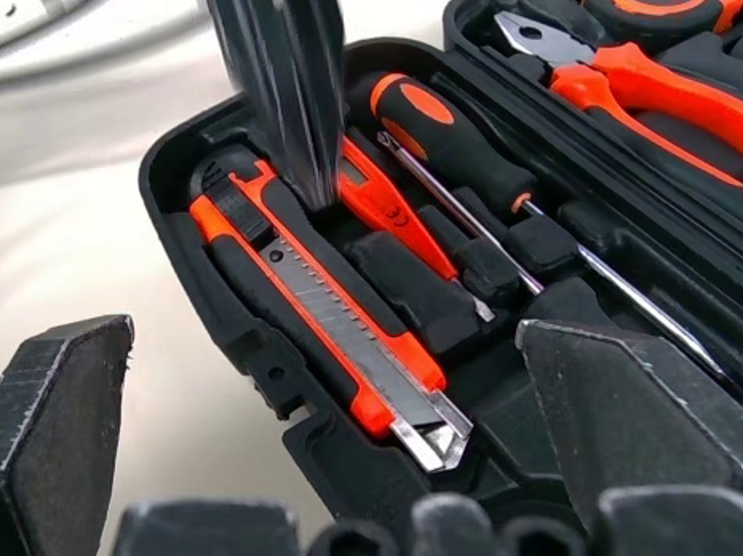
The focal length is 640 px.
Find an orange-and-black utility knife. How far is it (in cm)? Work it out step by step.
Position in the image: (333, 323)
Endpoints: (295, 343), (366, 283)
Size in pixels = √((366 − 295)² + (343 − 283)²) = 93 px
Real size ≈ 3.1 cm
Distance = focal length × real size / size in pixels = 640 × 3.1 / 93 = 21.3 cm
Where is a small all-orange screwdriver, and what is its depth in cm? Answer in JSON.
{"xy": [381, 202], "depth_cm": 23.0}
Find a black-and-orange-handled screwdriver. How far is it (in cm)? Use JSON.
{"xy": [460, 147], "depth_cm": 23.8}
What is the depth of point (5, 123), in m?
0.31
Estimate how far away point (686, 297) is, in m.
0.20
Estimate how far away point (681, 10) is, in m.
0.26
